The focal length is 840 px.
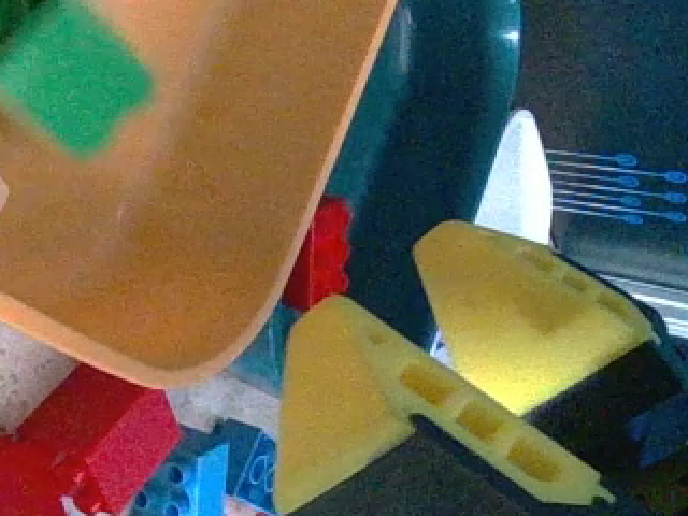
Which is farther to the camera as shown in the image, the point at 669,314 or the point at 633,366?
the point at 669,314

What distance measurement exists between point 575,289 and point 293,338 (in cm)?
9.5

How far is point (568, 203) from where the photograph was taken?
80.6 cm

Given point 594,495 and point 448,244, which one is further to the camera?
point 448,244

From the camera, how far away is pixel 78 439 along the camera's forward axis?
26.4 centimetres

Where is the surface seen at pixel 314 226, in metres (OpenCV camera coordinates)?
(-0.013, -0.014, 0.376)

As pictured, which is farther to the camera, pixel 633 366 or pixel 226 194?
pixel 226 194

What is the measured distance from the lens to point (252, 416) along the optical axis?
404mm

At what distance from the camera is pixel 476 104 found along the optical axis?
45.0 cm

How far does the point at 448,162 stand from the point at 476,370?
22.3cm

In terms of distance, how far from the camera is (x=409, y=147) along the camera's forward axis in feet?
1.484

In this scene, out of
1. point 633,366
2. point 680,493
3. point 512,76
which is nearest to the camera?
point 680,493

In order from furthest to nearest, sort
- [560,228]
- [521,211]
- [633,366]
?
[560,228], [521,211], [633,366]

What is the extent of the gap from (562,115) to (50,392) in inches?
19.38

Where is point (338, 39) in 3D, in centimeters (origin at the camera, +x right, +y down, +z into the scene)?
(-0.2, -7.5, 28.9)

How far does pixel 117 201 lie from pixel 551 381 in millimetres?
151

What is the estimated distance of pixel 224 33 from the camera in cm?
30.5

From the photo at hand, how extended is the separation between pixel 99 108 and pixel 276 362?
0.329ft

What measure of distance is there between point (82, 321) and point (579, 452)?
14.7cm

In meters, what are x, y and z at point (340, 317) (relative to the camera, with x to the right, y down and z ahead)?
(-0.001, 0.011, 0.162)

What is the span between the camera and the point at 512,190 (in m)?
0.560

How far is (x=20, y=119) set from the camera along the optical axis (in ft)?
0.792

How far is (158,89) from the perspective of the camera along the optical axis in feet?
0.942
